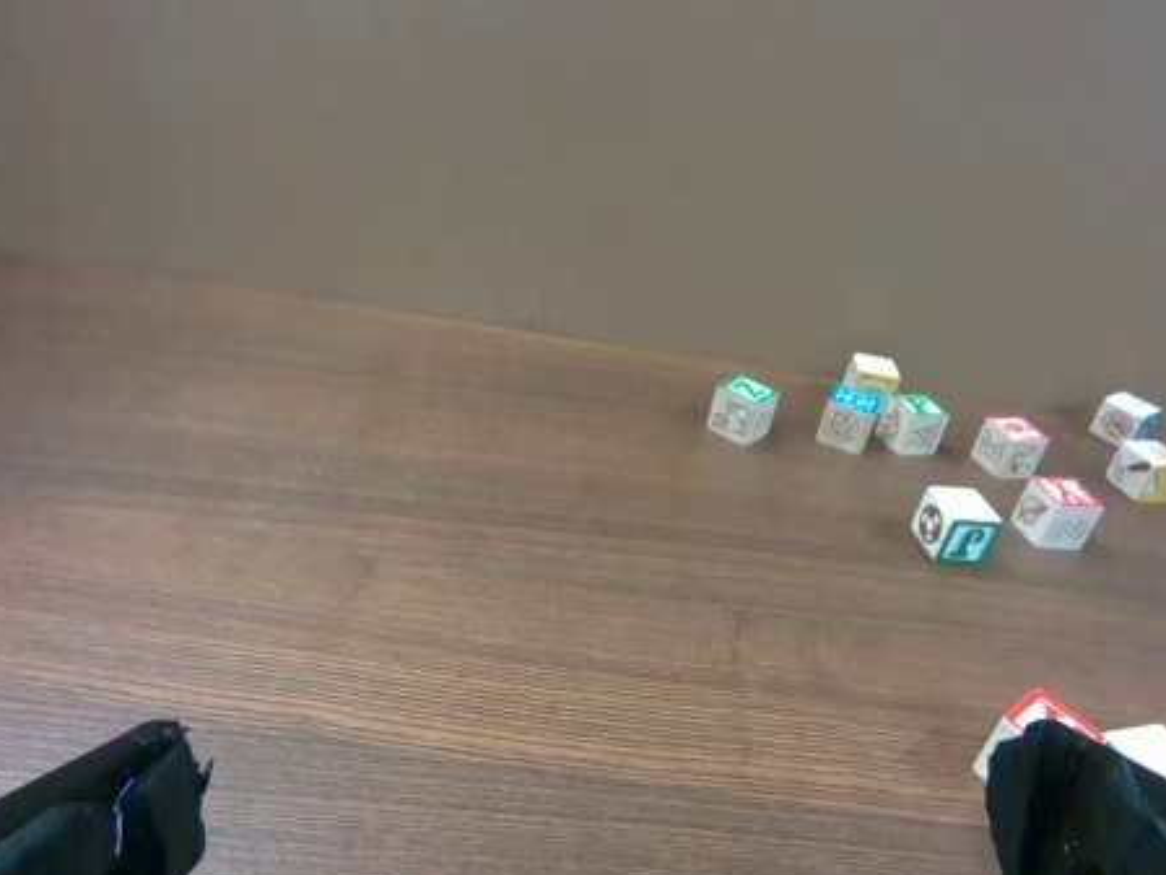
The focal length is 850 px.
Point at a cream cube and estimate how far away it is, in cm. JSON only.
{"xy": [1008, 450], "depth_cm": 53.4}
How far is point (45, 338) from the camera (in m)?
0.50
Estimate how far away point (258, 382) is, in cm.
49.6
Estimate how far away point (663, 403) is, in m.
0.56
